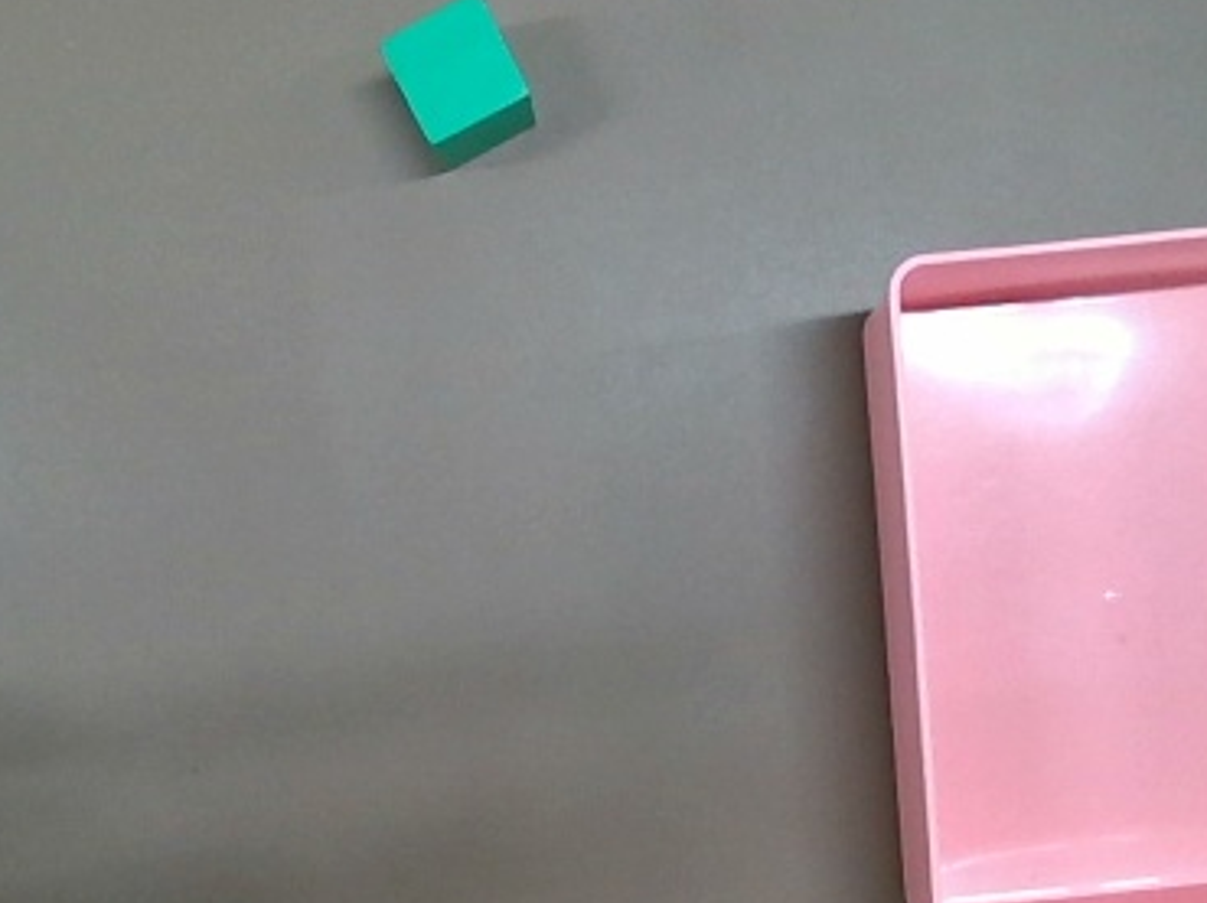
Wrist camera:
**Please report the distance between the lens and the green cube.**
It's roughly 536 mm from the lens.

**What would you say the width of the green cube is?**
51 mm wide.

